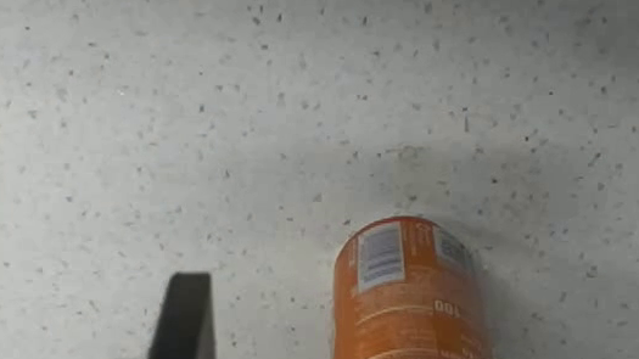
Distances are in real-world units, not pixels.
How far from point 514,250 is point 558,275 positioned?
2.3cm

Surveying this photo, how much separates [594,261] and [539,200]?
38 millimetres

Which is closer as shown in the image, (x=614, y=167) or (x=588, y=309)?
(x=614, y=167)

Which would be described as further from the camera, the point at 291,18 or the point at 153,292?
the point at 153,292

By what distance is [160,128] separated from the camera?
338 millimetres

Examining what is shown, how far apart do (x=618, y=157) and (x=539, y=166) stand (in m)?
0.03

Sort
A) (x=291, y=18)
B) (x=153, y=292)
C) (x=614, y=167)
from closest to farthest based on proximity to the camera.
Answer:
(x=291, y=18) → (x=614, y=167) → (x=153, y=292)

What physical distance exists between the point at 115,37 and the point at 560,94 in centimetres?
16.4

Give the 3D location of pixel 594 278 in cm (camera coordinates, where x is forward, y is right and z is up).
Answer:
(36.8, 11.2, -4.1)

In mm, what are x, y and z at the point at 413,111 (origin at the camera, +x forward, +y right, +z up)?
(334, 35, 25)

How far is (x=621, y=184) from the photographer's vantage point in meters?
0.35

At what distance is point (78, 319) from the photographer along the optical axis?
1.250 ft

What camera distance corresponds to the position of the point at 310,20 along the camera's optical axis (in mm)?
318

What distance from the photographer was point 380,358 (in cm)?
27.5

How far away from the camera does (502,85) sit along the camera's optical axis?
1.079ft

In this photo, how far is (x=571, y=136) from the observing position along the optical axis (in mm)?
338

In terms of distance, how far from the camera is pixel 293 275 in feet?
1.21

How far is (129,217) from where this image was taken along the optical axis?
35.6cm

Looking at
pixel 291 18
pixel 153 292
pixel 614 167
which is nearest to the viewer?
pixel 291 18

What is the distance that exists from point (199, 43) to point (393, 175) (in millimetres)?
90

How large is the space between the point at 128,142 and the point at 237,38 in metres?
0.06

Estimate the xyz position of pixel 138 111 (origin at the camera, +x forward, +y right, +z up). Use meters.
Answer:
(0.334, -0.069, 0.026)
